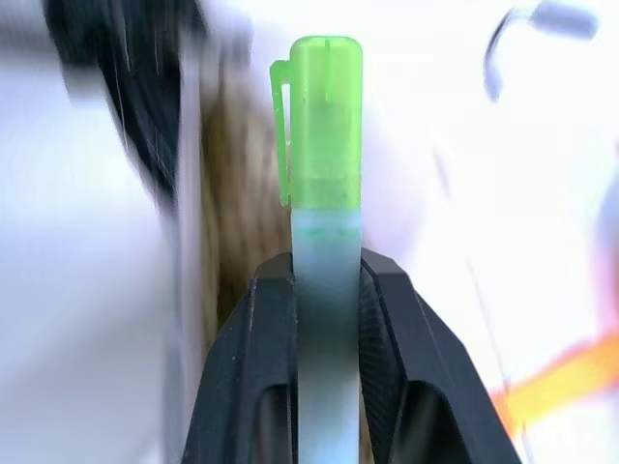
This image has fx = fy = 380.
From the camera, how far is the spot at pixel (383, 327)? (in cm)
I'd estimate 6.8 cm.
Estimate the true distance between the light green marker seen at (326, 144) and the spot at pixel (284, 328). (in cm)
Looks like 3.9 cm.
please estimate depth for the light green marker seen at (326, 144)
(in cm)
Roughly 7.9 cm.
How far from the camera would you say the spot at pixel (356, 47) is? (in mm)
Estimated at 78 mm.
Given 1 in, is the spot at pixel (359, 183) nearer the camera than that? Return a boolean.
false
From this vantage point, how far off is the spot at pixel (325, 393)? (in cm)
Its depth is about 8.6 cm.
